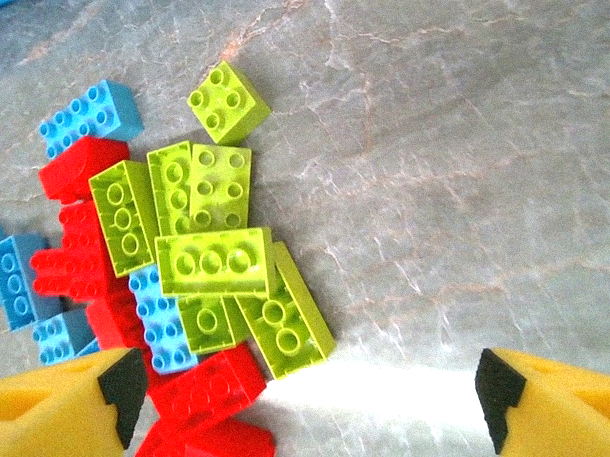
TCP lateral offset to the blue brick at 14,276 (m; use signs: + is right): -0.208
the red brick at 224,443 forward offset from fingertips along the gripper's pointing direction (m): 0.064
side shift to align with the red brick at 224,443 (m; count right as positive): -0.048
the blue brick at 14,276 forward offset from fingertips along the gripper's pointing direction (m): 0.150
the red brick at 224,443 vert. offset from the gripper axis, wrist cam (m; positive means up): -0.128
